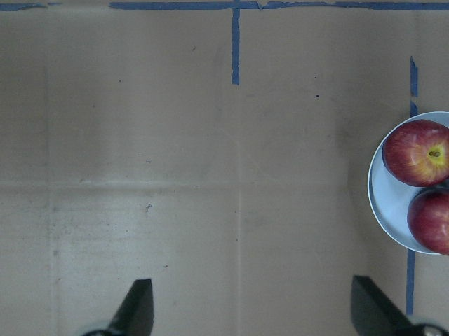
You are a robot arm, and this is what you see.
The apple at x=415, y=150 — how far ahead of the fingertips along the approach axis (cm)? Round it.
About 20 cm
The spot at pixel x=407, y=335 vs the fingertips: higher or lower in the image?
Lower
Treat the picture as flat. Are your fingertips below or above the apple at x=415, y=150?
Below
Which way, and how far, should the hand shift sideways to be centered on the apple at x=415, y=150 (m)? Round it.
Right 0.20 m
